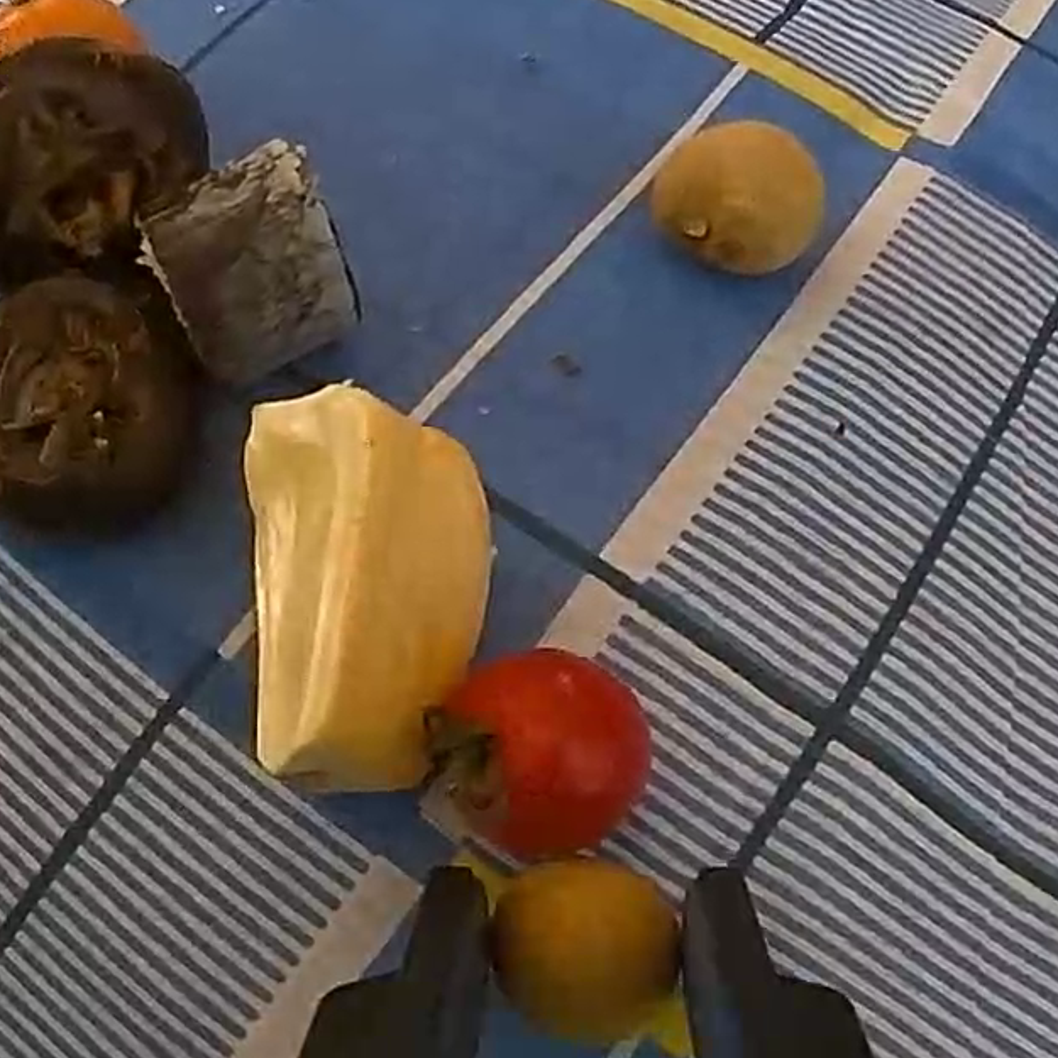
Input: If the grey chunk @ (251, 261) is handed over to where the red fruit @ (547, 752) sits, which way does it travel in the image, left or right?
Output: right
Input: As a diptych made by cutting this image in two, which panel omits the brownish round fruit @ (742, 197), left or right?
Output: left
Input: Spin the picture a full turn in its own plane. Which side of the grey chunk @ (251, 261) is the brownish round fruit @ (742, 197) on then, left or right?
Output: right
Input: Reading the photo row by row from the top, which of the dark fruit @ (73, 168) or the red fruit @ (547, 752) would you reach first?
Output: the dark fruit
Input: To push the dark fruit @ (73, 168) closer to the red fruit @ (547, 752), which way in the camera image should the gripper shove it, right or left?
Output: right
